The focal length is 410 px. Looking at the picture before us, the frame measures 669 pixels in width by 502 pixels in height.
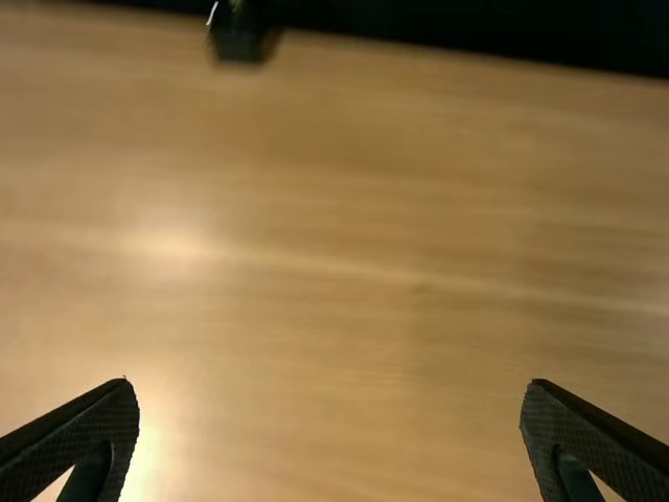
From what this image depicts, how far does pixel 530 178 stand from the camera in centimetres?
36.1

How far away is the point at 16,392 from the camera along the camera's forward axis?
0.30 m

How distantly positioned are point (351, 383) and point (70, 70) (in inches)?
15.18

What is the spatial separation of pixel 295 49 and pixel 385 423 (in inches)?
13.61

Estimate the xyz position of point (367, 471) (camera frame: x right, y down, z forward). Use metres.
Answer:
(0.029, 0.160, 0.295)

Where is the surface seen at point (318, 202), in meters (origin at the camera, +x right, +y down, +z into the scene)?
(-0.008, -0.043, 0.350)

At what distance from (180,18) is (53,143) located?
0.17 m

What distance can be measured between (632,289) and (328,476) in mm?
290

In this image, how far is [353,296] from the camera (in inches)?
12.96

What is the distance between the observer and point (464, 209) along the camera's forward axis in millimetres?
352

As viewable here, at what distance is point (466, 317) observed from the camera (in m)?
0.33

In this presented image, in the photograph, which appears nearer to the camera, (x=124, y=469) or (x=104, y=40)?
(x=124, y=469)

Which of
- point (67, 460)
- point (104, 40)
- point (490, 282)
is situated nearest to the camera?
point (67, 460)

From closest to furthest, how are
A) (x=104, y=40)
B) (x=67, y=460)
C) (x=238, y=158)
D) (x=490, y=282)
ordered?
(x=67, y=460) < (x=490, y=282) < (x=238, y=158) < (x=104, y=40)

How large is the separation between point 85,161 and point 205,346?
199mm

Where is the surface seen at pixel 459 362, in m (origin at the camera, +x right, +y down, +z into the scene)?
(0.103, 0.086, 0.317)

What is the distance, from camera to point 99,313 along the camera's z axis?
0.32m

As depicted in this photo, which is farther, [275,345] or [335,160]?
[335,160]

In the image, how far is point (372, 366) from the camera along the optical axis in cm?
31.5

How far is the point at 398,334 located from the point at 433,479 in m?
0.11

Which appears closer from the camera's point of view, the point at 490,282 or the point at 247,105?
the point at 490,282

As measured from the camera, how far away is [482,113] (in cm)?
37.8

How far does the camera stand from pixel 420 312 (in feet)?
1.07
